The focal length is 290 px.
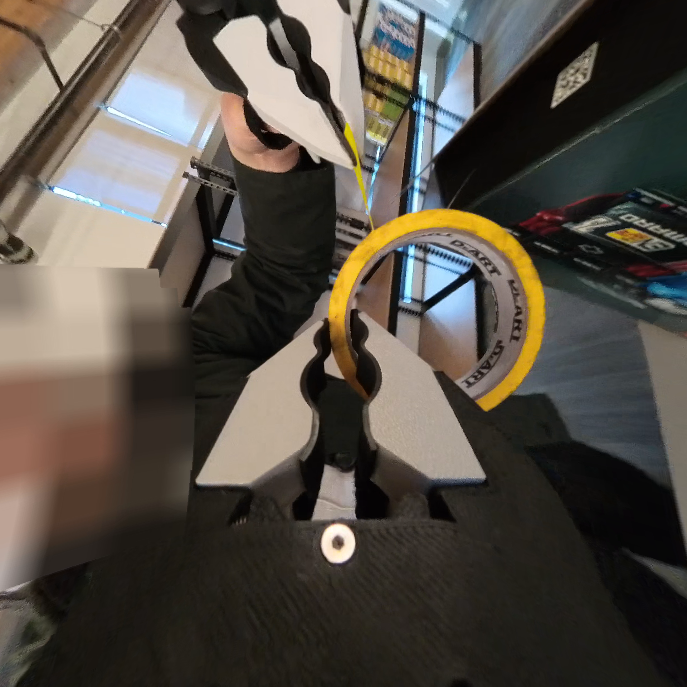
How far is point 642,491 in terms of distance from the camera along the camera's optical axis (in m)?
0.368

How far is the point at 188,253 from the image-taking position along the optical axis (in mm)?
1612

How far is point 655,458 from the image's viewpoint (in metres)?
0.842

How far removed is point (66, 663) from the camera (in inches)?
1.60

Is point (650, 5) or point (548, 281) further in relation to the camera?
point (548, 281)

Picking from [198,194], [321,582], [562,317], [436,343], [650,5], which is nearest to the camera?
[321,582]

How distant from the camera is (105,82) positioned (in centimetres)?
199.1

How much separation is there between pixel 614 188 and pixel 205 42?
0.698 feet

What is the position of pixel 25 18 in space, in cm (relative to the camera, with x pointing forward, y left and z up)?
(177.1, 195.3, 199.7)

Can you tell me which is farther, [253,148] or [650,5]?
[253,148]

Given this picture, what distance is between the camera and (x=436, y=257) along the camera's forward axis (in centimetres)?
240.5

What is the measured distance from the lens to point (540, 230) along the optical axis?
0.588ft

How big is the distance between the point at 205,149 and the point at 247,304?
1.533m

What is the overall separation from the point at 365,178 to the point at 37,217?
7.808 ft

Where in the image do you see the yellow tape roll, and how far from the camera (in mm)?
(520, 297), 130 mm

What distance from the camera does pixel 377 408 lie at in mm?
82

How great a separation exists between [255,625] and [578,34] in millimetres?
223

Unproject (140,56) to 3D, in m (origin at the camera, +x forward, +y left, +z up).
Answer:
(2.237, 1.579, 2.228)
